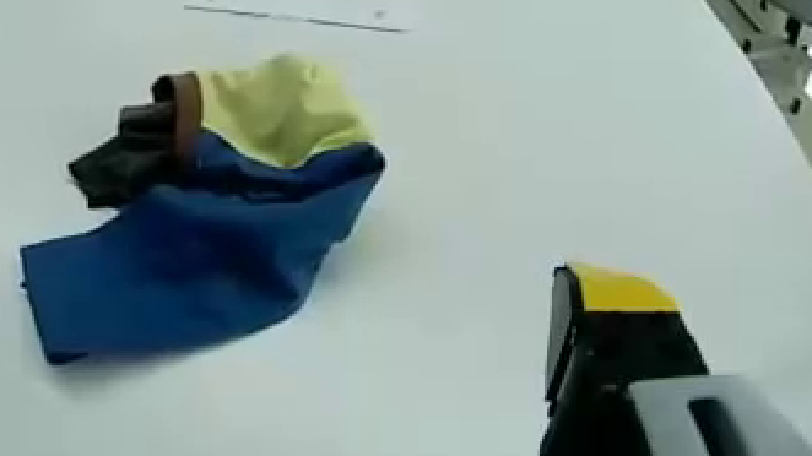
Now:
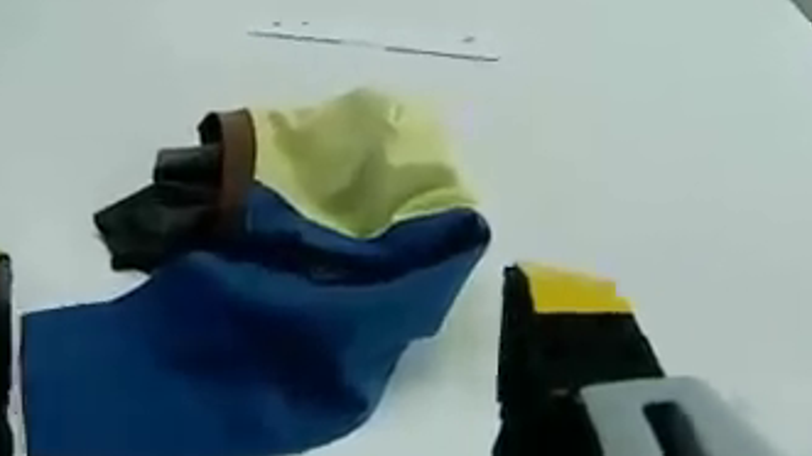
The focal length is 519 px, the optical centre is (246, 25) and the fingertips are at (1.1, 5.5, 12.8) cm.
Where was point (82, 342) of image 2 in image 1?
[71, 263]
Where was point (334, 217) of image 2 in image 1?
[265, 154]
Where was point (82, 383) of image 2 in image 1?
[75, 293]
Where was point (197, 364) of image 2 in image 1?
[164, 271]
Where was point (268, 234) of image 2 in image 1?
[215, 168]
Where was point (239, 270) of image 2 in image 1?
[193, 197]
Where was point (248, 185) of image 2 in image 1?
[197, 132]
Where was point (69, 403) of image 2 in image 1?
[67, 308]
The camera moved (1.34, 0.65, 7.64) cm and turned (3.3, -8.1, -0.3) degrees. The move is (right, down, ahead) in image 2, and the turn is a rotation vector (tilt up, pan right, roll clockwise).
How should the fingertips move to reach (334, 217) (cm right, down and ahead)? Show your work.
In image 1: (265, 154)
Lens distortion: too large to triangulate
Depth: about 25.6 cm
Right of the camera: about 4.6 cm
Down from the camera: about 10.1 cm
Offset = (right, down, depth) - fingertips = (4.6, 10.1, 25.6) - (1.1, 5.5, 12.8) = (3.5, 4.6, 12.8) cm
Would the fingertips close on that exact spot? no
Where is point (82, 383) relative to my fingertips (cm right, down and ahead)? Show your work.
In image 1: (75, 293)
Lens distortion: too large to triangulate
Depth: about 19.3 cm
Right of the camera: about -7.8 cm
Down from the camera: about 16.9 cm
Offset = (right, down, depth) - fingertips = (-7.8, 16.9, 19.3) - (1.1, 5.5, 12.8) = (-8.9, 11.4, 6.5) cm
Would the fingertips close on that exact spot? no
